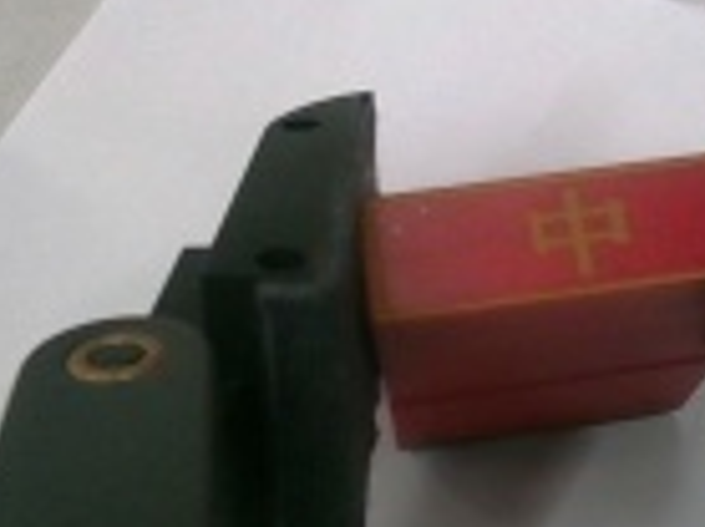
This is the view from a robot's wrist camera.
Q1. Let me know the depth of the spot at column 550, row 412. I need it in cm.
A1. 11.2 cm.

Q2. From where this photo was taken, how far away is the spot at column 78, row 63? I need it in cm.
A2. 14.1 cm.

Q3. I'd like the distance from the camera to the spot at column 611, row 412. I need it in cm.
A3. 11.7 cm.

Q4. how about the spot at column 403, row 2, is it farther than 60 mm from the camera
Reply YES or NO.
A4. YES.

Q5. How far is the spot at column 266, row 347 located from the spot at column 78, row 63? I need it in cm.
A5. 7.9 cm.

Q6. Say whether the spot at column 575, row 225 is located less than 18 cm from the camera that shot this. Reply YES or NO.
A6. YES.

